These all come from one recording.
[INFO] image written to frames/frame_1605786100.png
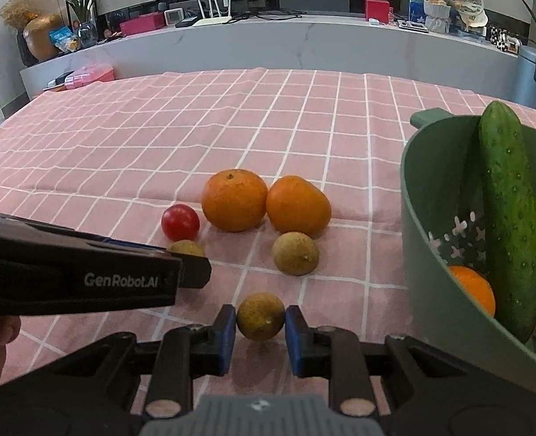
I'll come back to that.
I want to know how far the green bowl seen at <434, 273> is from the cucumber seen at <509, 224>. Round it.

0.09 m.

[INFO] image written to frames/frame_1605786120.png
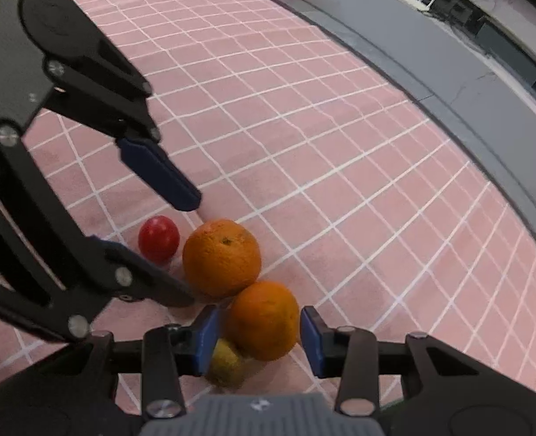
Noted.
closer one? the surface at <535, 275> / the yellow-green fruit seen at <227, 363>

The yellow-green fruit seen at <227, 363>.

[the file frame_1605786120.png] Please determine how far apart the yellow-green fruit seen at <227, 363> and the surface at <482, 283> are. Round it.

0.25 m.

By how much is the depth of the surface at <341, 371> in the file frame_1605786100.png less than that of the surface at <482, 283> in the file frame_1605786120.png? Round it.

0.19 m.

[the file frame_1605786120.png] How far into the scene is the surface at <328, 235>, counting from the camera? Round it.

0.25 m.

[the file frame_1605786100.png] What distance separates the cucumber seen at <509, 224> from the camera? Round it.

0.15 m.

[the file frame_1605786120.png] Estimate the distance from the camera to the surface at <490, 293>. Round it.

0.26 m.

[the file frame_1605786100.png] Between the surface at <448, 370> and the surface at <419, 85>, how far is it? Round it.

0.47 m.

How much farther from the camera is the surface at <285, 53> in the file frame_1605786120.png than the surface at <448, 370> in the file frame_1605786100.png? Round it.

0.32 m.

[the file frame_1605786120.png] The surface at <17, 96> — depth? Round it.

0.08 m.

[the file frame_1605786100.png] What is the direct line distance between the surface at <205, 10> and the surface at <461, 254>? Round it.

1.90 m.

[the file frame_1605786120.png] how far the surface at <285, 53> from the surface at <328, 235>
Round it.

0.26 m.

